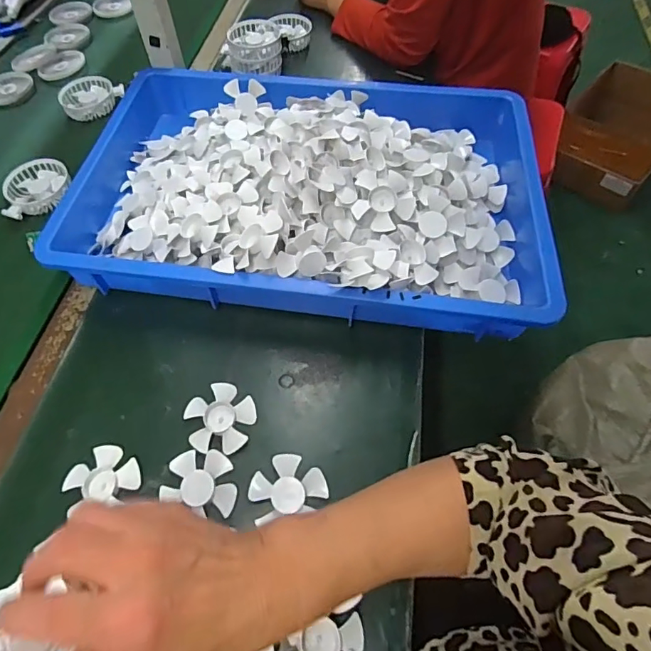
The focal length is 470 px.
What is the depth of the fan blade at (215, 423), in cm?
49.3
